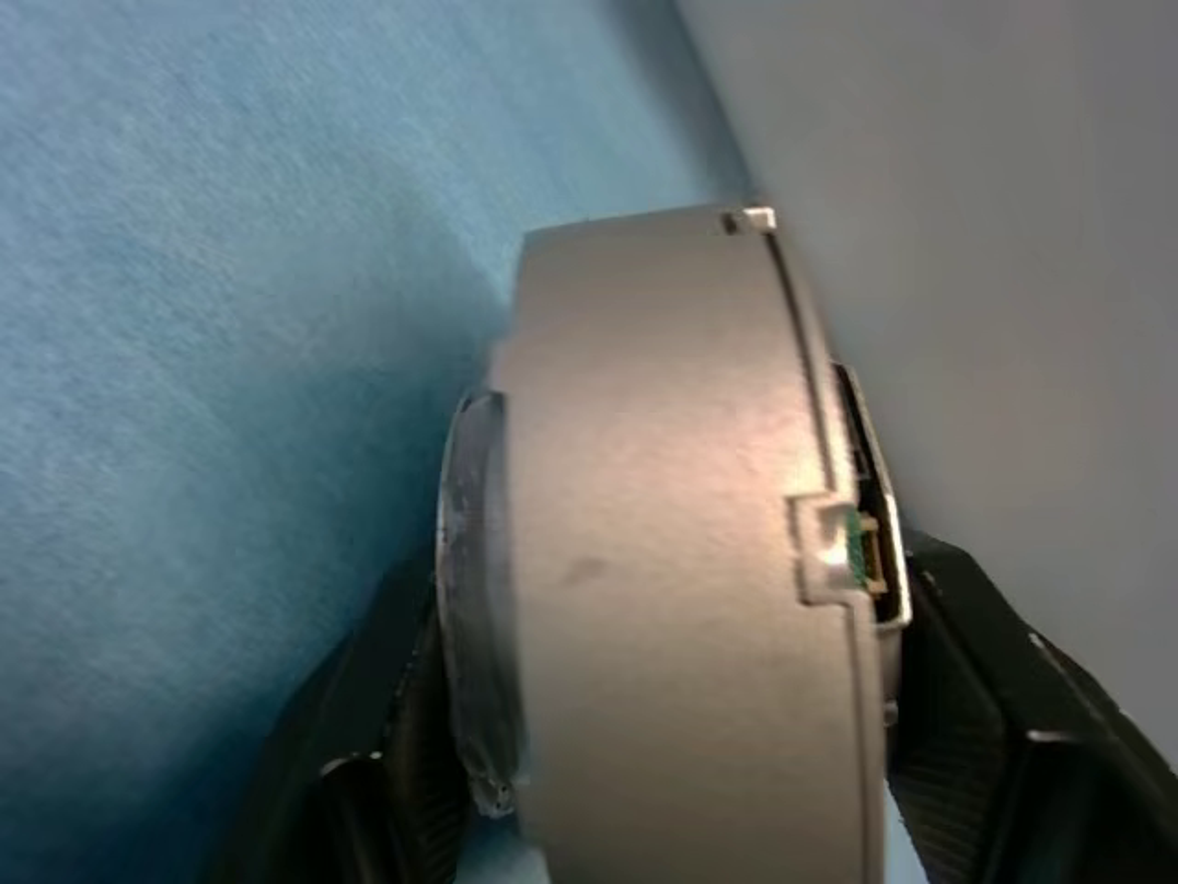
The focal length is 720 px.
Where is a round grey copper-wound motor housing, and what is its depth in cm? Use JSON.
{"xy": [669, 621], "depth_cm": 5.9}
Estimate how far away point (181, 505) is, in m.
0.080
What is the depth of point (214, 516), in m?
0.082
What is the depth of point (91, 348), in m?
0.078
